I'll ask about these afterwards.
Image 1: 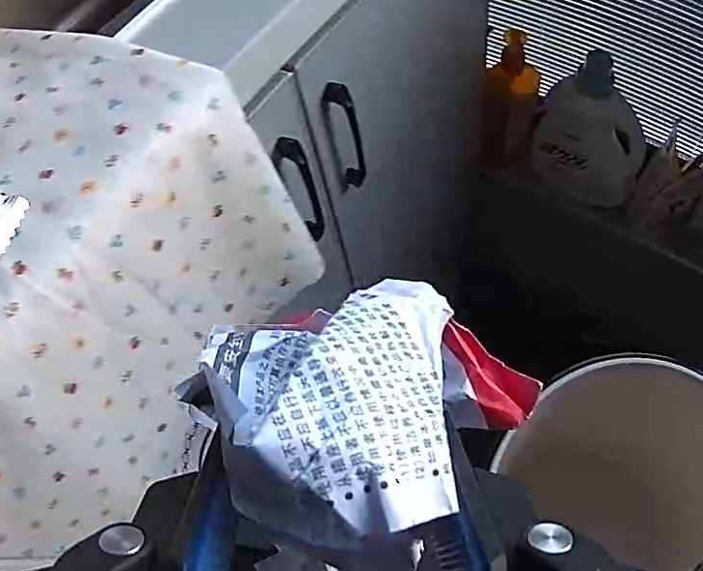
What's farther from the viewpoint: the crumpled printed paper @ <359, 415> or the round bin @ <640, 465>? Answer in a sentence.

The more distant is the round bin.

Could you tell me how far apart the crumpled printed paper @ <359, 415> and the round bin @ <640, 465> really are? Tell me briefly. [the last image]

Straight line: 0.562 meters.

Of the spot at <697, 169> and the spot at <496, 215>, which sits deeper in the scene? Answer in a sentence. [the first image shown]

The spot at <496, 215> is more distant.

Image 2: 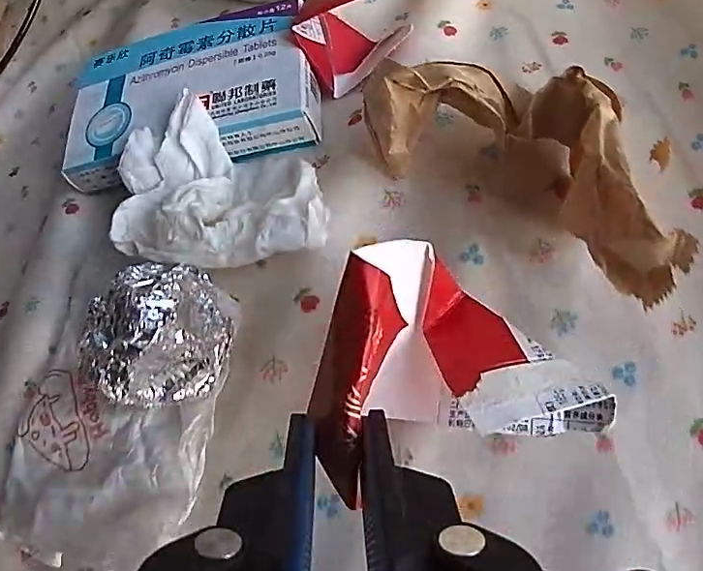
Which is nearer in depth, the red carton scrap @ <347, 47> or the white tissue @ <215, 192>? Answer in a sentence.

That's the white tissue.

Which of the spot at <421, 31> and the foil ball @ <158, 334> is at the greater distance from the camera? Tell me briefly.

The spot at <421, 31>.

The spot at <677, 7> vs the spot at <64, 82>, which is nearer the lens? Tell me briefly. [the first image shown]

The spot at <64, 82>, I think.

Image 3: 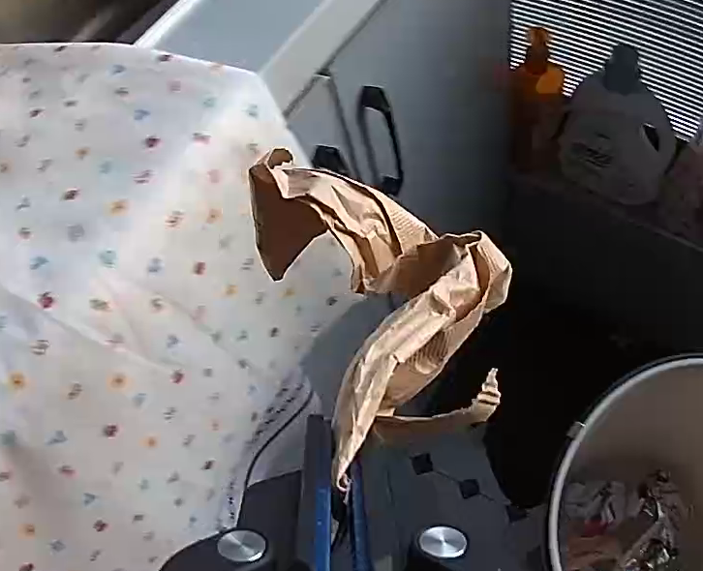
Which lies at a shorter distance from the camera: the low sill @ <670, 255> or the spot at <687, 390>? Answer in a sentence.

The spot at <687, 390> is closer.

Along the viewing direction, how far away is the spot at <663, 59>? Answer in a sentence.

I'd say 0.692 meters.

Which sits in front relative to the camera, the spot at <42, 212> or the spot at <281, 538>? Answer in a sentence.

That would be the spot at <281, 538>.

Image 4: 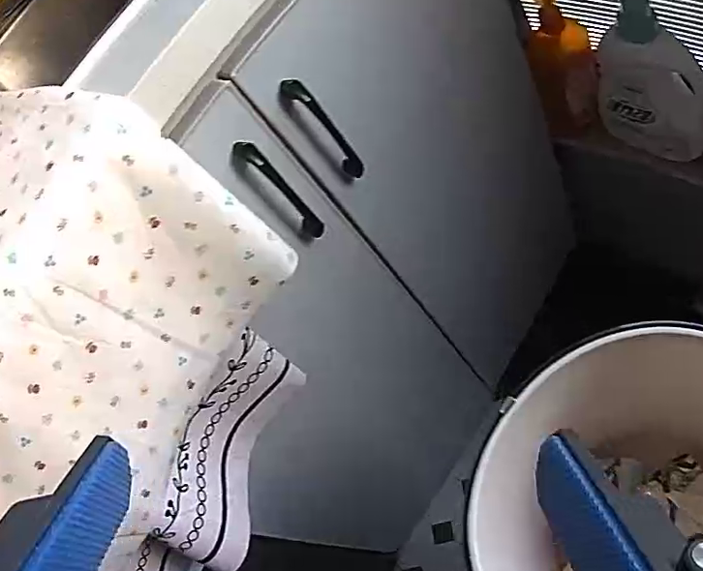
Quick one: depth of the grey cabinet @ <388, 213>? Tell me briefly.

Maybe 0.591 meters.

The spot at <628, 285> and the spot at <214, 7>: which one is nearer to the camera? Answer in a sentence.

The spot at <214, 7> is nearer.

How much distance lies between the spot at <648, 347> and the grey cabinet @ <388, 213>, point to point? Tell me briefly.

Straight line: 0.300 meters.

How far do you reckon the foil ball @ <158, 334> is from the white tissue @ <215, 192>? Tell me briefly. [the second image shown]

Roughly 0.060 meters.

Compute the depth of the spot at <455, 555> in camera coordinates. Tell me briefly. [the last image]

Depth: 0.995 meters.

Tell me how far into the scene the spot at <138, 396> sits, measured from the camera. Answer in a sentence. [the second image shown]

The camera is 0.166 meters from the spot at <138, 396>.

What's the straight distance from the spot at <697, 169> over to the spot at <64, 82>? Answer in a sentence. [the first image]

My estimate is 0.758 meters.

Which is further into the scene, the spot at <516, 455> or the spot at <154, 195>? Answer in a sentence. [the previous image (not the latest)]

It's the spot at <516, 455>.

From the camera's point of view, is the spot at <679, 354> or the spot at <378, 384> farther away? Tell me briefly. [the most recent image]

the spot at <378, 384>

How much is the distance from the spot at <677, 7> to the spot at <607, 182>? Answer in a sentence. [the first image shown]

The distance is about 0.282 meters.

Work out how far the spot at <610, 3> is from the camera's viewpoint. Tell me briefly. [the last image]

0.673 meters from the camera.

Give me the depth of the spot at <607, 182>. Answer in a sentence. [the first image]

I'd say 0.809 meters.

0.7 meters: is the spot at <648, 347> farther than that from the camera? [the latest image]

No

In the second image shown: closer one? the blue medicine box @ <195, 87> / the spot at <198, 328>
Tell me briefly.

The spot at <198, 328>.

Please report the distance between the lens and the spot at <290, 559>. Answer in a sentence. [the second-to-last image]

The spot at <290, 559> sits about 0.080 meters away.

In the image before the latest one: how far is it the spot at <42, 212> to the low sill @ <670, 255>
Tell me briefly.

~0.857 meters

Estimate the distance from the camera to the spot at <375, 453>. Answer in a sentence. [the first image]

I'd estimate 0.084 meters.

